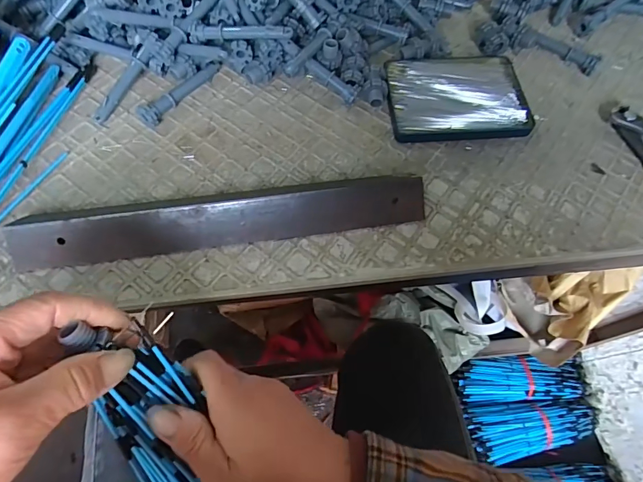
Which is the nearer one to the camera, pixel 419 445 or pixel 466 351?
pixel 419 445

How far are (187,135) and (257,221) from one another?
0.389 ft

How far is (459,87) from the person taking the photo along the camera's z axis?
0.39 meters

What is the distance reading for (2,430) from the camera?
0.522 feet

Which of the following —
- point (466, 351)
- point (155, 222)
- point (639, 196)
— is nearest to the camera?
point (155, 222)

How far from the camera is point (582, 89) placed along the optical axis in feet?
1.33

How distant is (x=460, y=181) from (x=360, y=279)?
13.0 centimetres

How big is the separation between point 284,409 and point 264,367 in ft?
2.61

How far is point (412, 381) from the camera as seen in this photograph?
0.51 m

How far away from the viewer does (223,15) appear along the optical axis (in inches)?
14.93

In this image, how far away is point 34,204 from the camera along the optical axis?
0.33 meters

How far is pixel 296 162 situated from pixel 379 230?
95 millimetres

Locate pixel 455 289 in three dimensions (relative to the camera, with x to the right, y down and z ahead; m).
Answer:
(0.291, 0.106, 0.881)

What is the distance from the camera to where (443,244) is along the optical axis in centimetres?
33.0

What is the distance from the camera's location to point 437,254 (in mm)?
325

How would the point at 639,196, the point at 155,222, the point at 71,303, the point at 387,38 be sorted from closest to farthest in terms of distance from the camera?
the point at 71,303 → the point at 155,222 → the point at 639,196 → the point at 387,38

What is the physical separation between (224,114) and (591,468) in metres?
1.06

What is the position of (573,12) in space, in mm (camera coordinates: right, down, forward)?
(276, -250, 445)

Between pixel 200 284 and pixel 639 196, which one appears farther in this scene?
pixel 639 196

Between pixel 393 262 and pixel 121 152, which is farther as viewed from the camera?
pixel 121 152

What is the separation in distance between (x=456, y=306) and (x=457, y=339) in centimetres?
7.2

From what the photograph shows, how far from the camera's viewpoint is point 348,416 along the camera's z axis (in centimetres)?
55.6

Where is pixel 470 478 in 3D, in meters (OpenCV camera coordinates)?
(0.092, 0.146, 0.251)
